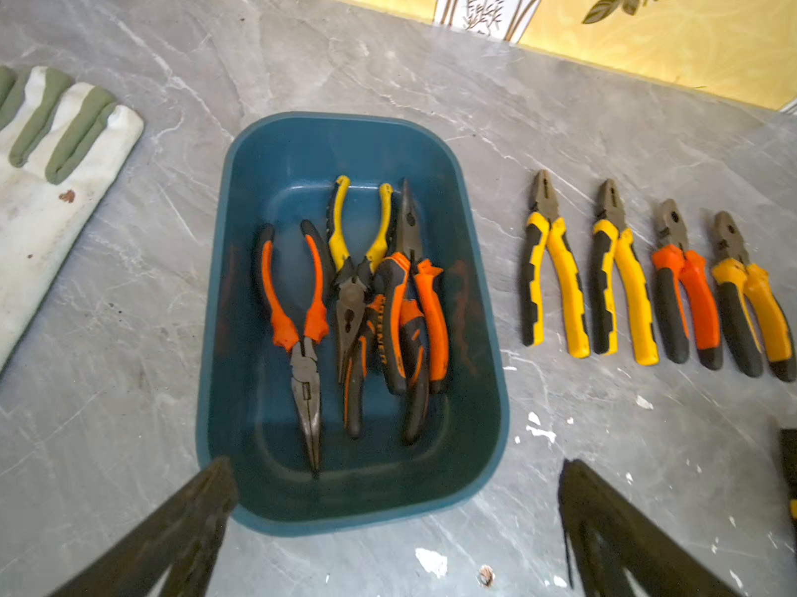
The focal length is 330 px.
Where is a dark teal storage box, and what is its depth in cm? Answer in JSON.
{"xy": [381, 479], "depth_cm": 22.0}
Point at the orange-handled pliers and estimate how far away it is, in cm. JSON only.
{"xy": [298, 345], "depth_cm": 22.8}
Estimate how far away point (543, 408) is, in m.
0.261
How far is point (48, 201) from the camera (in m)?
0.245
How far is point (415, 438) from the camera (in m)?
0.221
